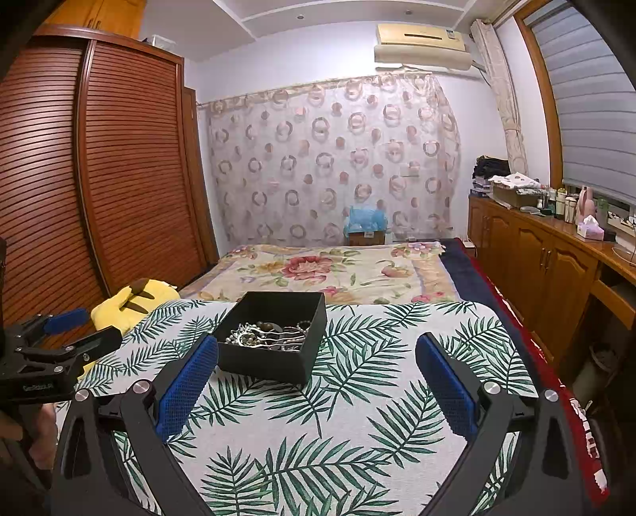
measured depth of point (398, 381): 25cm
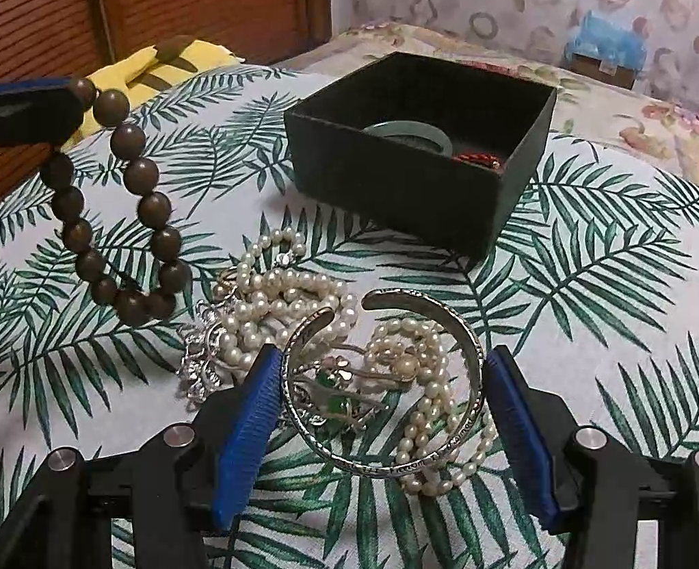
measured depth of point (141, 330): 20cm
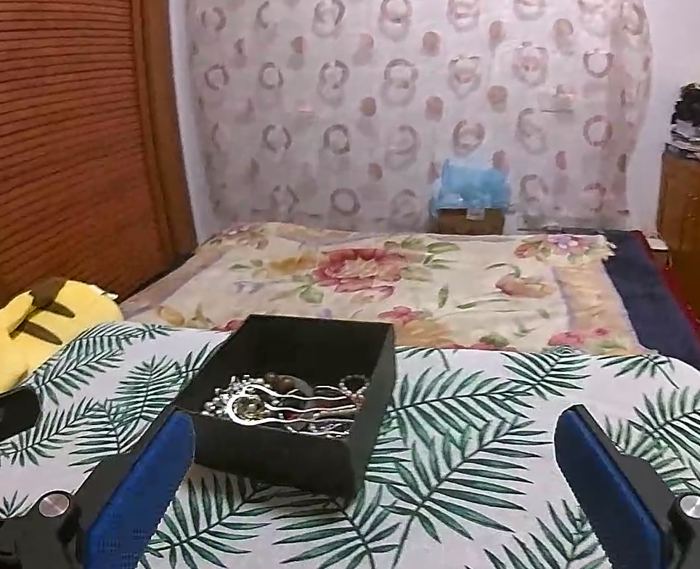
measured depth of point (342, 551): 23cm
